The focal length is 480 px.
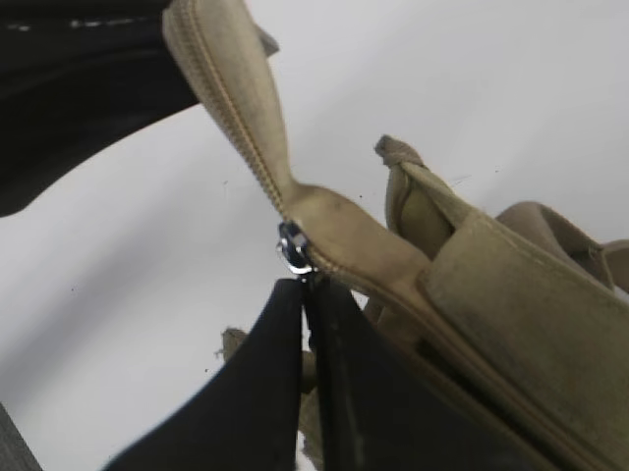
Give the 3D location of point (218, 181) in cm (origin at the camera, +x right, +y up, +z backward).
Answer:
(-8.6, 3.2, -42.4)

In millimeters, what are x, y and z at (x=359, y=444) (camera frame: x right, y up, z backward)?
(5, -27, -58)

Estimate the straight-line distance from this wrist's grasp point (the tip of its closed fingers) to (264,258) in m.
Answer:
0.27

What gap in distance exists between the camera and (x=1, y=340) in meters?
0.44

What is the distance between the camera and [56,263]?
1.475 feet

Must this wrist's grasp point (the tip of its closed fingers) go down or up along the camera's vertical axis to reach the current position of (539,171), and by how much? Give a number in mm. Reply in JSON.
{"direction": "up", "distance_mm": 58}

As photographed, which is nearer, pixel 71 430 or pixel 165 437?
pixel 165 437

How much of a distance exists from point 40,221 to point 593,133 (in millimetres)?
482

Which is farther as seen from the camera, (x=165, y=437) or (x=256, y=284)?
(x=256, y=284)

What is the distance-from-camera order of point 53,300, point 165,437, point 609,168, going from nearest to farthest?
point 165,437, point 609,168, point 53,300

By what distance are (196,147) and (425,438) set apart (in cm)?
41.4

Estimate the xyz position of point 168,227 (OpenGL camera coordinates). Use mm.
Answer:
(-130, -8, -425)

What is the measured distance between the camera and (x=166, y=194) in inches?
17.25

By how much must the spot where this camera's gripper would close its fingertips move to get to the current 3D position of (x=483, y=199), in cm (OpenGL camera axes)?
(12.1, 3.9, -22.6)

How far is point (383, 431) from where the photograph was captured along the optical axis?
0.203ft

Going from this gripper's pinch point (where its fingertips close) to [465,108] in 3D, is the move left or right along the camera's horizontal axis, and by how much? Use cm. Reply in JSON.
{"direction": "right", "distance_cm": 11.6}

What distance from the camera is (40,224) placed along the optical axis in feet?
1.54

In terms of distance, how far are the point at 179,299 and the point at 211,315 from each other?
3.4cm

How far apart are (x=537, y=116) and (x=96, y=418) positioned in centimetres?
40.8

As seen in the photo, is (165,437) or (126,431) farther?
(126,431)

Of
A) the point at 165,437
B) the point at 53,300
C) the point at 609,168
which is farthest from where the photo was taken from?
the point at 53,300

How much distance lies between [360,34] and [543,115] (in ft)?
0.56

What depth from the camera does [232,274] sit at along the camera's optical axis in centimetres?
38.8

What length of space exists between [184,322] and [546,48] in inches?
13.88

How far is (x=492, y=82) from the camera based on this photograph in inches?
14.71

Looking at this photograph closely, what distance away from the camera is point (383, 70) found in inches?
16.15

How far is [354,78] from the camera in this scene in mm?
418
